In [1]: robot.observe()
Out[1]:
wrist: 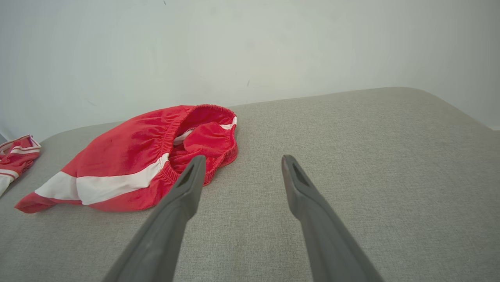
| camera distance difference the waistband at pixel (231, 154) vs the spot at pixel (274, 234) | 8.1 centimetres |
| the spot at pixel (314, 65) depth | 55.1 centimetres |
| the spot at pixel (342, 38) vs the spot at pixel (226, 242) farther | The spot at pixel (342, 38) |
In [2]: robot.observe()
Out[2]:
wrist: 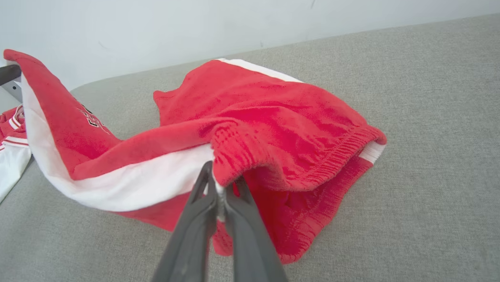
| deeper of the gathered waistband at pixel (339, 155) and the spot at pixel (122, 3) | The spot at pixel (122, 3) |
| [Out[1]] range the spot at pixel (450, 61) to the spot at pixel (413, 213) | 60.6 centimetres |
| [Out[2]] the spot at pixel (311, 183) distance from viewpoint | 17.3 centimetres |
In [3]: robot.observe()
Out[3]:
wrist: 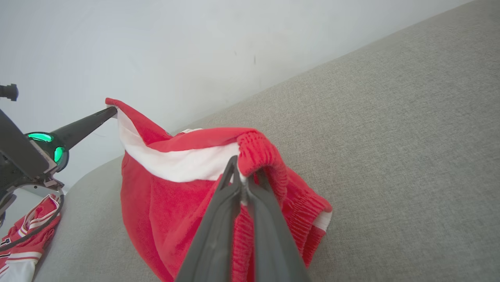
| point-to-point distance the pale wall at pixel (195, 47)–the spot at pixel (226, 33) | 7.8 centimetres |
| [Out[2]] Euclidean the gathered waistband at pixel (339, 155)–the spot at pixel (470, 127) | 12.2 centimetres |
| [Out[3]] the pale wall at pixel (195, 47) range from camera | 42.6 centimetres |
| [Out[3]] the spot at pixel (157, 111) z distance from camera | 55.1 centimetres |
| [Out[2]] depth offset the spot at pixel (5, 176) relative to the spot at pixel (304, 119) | 10.9 centimetres |
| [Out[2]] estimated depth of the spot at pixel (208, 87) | 32.1 centimetres |
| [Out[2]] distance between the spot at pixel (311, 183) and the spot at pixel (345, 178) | 3.8 centimetres |
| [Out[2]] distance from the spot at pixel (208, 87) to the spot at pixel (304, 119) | 15.2 centimetres |
